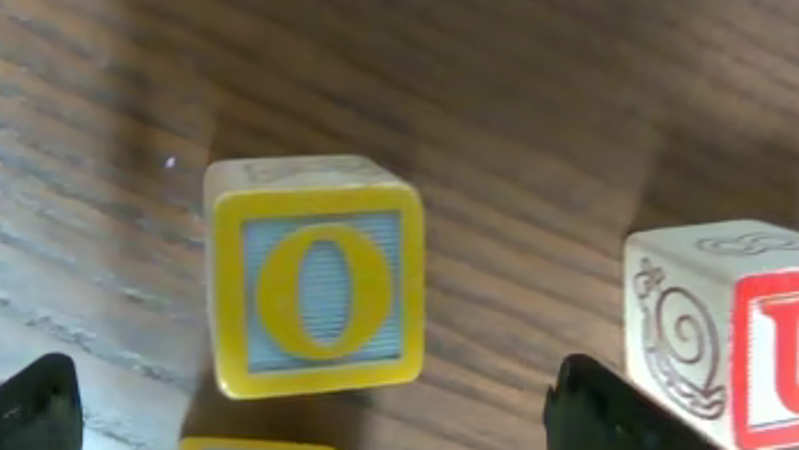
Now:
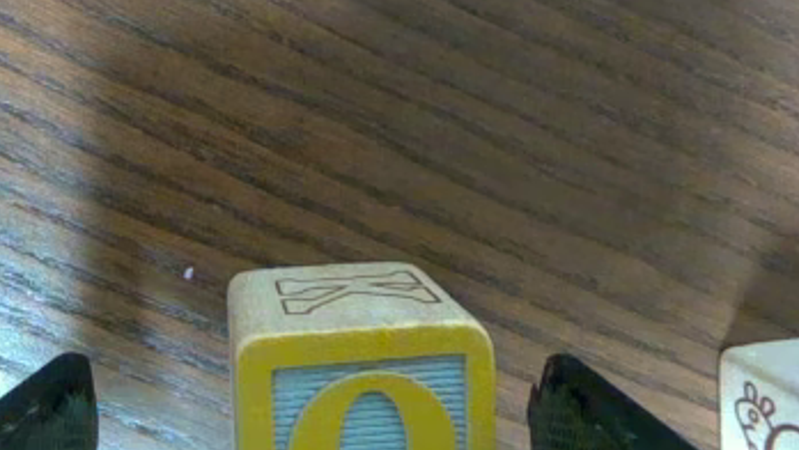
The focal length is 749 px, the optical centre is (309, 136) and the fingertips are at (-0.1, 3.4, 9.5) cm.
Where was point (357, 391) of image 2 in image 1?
[311, 240]
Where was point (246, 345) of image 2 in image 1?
[220, 202]
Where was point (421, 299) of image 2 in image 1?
[366, 173]
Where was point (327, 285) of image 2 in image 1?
[289, 166]
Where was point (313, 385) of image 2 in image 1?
[276, 235]
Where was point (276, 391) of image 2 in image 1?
[246, 239]
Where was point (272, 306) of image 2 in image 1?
[242, 179]
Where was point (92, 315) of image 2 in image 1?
[88, 199]
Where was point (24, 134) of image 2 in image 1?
[28, 41]
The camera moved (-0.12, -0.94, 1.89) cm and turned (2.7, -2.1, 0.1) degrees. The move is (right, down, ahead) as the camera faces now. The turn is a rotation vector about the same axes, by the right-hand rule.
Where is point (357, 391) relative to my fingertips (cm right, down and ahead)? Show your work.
Match in image 1: (311, 240)
Lens distortion: small
Corrected for the turn = (311, 240) rotated by (-2.7, 2.1, -0.1) degrees = (339, 276)
Shift in y = 276 − 391 = -115 px
Pixels from centre = 276 − 136 = 140 px
Depth = (focal length × move down − pixels from centre × move ahead) ÷ shift = (749 × (-0.94) − 140 × 1.89) ÷ (-115) = (-704.06 − 264.6) ÷ (-115) = -968.66 ÷ (-115) = 8.4 cm
Right of the camera = (x − centre x) × depth ÷ focal length = (357 − 309) × 8.4 ÷ 749 = 0.5 cm
Down from the camera = (y − centre y) × depth ÷ focal length = (391 − 136) × 8.4 ÷ 749 = 2.9 cm
Offset = (right, down, depth) − fingertips = (0.5, 2.9, 8.4) − (-0.1, 3.4, 9.5) = (0.6, -0.5, -1.1) cm
Between the fingers? yes
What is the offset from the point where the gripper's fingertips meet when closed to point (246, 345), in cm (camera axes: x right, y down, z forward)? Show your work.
Match in image 1: (220, 202)
Lens distortion: small
Corrected for the turn = (220, 202) rotated by (-2.7, 2.1, -0.1) degrees = (247, 238)
Shift in y = 238 − 345 = -107 px
Pixels from centre = 238 − 136 = 102 px
Depth = (focal length × move down − pixels from centre × move ahead) ÷ shift = (749 × (-0.94) − 102 × 1.89) ÷ (-107) = (-704.06 − 192.78) ÷ (-107) = -896.84 ÷ (-107) = 8.4 cm
Right of the camera = (x − centre x) × depth ÷ focal length = (246 − 309) × 8.4 ÷ 749 = -0.7 cm
Down from the camera = (y − centre y) × depth ÷ focal length = (345 − 136) × 8.4 ÷ 749 = 2.3 cm
Offset = (right, down, depth) − fingertips = (-0.7, 2.3, 8.4) − (-0.1, 3.4, 9.5) = (-0.6, -1.1, -1.1) cm
Between the fingers? maybe
